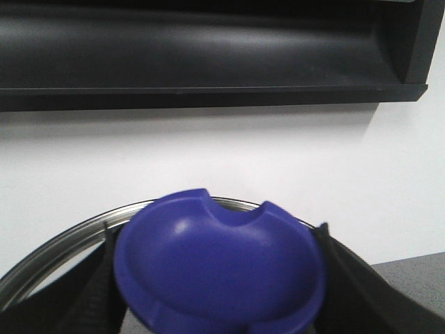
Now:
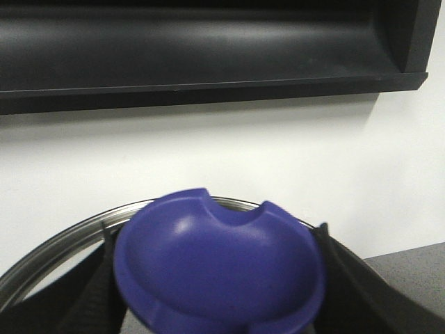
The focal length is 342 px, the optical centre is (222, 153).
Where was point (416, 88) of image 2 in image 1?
[416, 100]
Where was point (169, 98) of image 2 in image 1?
[170, 101]
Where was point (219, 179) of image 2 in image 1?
[217, 183]
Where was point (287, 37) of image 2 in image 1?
[290, 45]
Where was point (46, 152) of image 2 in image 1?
[45, 150]
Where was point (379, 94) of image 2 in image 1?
[379, 104]
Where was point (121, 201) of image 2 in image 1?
[121, 201]
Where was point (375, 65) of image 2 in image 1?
[376, 75]
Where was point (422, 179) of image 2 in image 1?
[419, 189]
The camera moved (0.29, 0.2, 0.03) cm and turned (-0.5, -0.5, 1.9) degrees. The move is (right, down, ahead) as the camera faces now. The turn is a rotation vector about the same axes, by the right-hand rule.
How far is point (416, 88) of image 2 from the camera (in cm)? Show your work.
In image 1: (416, 100)
Lens distortion: small
With the camera's turn undone = (416, 100) rotated by (0.5, 0.5, -1.9) degrees = (418, 90)
Disparity in x = 418 - 416 = 2 px, too small to triangulate
Depth ≈ 45.0 cm
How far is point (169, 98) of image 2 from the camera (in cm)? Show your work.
In image 1: (170, 101)
Lens distortion: small
With the camera's turn undone = (170, 101) rotated by (0.5, 0.5, -1.9) degrees = (171, 100)
Disparity in x = 171 - 169 = 2 px, too small to triangulate
Depth ≈ 35.4 cm
